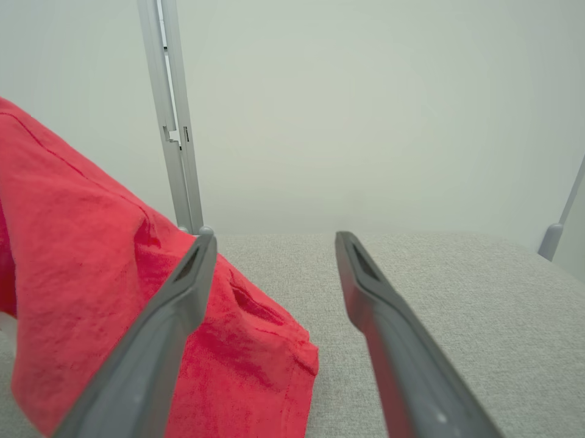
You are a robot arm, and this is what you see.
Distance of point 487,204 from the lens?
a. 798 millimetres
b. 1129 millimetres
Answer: a.
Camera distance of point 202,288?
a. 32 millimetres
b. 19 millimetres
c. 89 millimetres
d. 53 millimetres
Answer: c.
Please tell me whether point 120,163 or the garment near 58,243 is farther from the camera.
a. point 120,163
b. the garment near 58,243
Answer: a.
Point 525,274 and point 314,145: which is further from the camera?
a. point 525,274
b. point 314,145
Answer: b.
